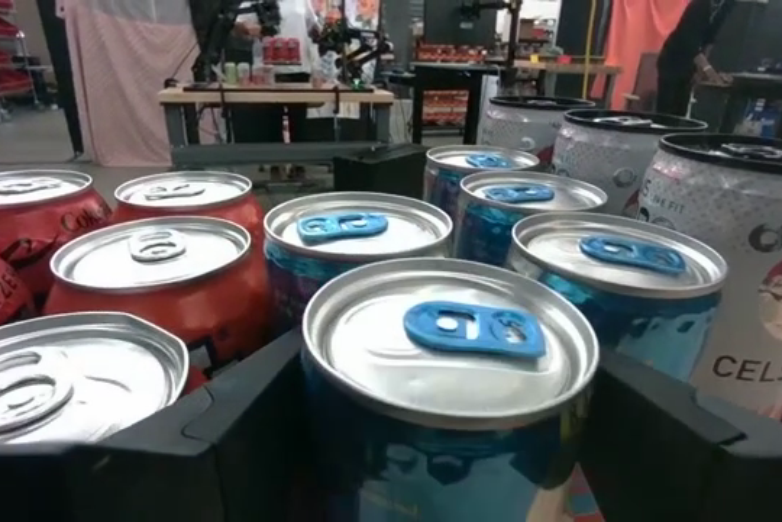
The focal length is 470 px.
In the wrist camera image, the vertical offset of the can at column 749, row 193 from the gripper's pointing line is 3.2 cm up.
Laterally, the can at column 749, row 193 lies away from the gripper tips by 8.1 cm to the right.
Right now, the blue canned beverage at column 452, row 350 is 3.1 cm from the gripper tips.
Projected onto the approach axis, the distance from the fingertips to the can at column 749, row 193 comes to 2.1 cm.
